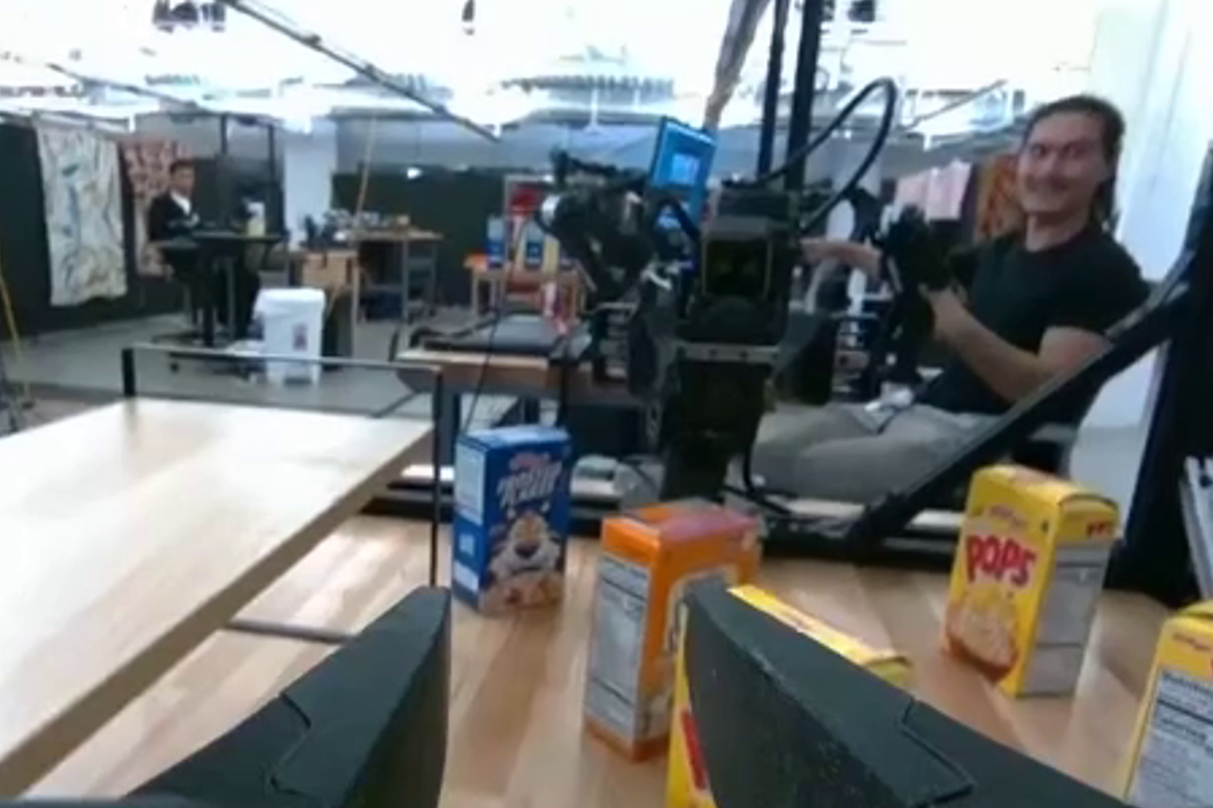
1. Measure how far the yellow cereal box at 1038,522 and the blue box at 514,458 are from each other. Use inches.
12.5 inches
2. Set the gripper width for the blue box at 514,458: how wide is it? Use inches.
3.2 inches
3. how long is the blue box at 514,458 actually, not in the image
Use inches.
5.0 inches
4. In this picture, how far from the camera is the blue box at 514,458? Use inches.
23.1 inches
